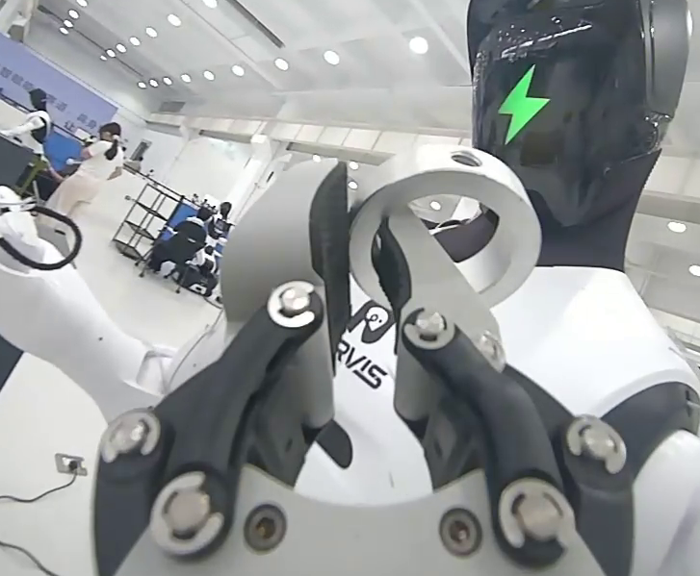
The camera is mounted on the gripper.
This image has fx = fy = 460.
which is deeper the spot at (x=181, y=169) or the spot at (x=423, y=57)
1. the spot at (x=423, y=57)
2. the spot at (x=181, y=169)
2
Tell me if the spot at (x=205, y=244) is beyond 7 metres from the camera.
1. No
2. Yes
1
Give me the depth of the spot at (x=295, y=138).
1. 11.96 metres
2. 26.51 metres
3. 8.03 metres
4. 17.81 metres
3
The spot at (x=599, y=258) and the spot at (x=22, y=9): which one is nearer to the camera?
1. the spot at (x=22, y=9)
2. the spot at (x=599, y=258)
2
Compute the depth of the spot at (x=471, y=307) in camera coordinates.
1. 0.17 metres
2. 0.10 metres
2
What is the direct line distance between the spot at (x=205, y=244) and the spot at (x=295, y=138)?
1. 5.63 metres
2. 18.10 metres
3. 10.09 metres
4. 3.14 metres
4
